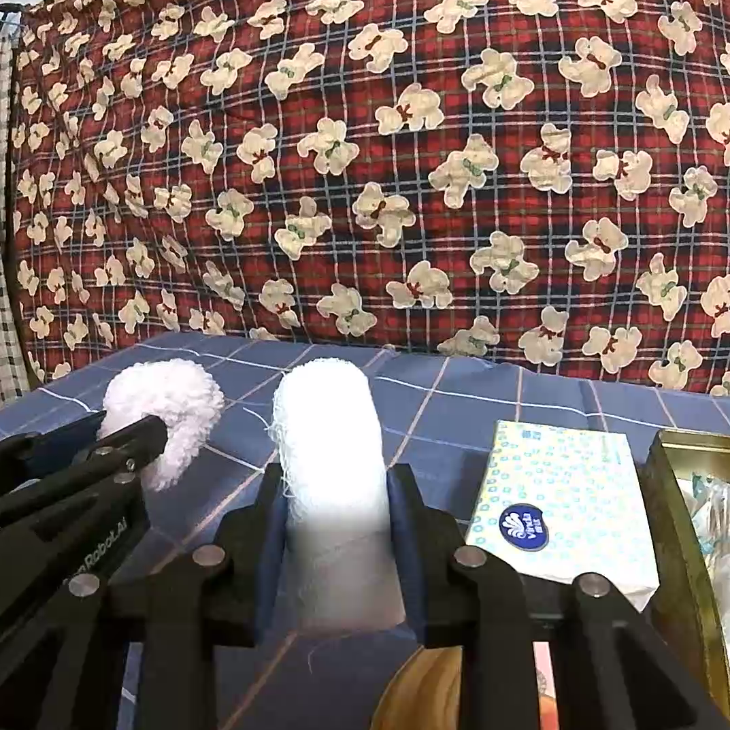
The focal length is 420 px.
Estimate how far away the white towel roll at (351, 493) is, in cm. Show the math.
Actual size ~ 2.6 cm
Endpoints: (289, 501), (386, 489)
Size in the image = sqrt((386 - 289)**2 + (501 - 489)**2) = 98 px
Depth = focal length * actual size / size in the image = 420 * 2.6 / 98 = 11.1 cm
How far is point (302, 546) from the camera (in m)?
0.101
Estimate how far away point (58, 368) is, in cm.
79.1
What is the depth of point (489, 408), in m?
0.379
